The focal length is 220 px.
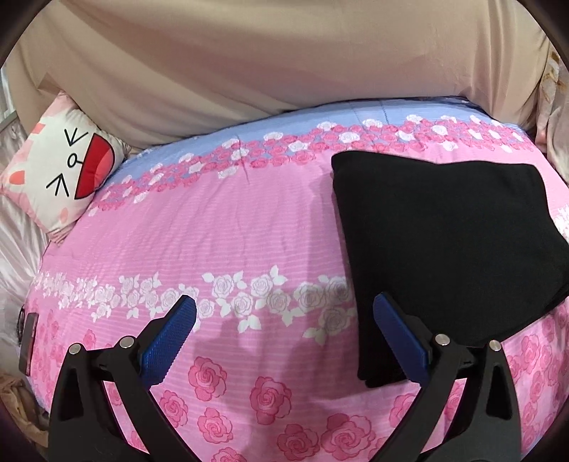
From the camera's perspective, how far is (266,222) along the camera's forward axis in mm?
247

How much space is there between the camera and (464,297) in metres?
0.108

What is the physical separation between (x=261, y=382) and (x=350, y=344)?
0.075 metres

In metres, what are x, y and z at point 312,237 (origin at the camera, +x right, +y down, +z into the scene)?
(0.030, 0.006, 0.220)

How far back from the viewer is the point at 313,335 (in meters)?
0.157

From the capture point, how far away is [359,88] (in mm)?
355

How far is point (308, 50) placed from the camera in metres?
0.275

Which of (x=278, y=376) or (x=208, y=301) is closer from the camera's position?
(x=278, y=376)

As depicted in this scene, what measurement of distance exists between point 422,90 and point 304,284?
48.9 centimetres

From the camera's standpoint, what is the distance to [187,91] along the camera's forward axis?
0.365 metres

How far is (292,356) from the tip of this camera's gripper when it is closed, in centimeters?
6.4

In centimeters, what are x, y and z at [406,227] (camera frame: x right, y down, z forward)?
(9.9, -0.3, 15.8)

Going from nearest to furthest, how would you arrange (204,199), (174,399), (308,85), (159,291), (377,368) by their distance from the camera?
(377,368) → (174,399) → (159,291) → (204,199) → (308,85)

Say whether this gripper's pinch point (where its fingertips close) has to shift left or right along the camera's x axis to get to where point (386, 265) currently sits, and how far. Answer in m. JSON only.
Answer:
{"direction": "right", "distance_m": 0.075}

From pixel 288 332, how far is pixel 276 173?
0.222m

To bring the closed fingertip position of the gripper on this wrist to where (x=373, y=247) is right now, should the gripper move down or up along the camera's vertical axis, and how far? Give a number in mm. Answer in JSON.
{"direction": "up", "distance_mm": 23}

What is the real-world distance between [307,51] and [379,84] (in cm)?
16.5

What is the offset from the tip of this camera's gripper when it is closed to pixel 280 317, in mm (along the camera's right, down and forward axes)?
(-2, 37, 42)

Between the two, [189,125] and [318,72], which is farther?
[189,125]

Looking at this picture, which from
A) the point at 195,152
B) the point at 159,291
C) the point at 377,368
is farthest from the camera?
the point at 195,152

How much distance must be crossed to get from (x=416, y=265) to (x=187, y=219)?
275 millimetres

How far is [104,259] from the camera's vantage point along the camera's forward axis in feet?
0.886

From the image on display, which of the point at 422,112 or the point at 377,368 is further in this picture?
the point at 422,112

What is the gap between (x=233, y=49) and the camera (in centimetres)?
27.3

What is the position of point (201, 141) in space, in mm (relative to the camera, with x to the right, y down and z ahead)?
(-196, -216, 464)

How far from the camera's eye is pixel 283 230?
0.770ft

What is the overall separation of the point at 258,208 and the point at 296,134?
20.1 cm
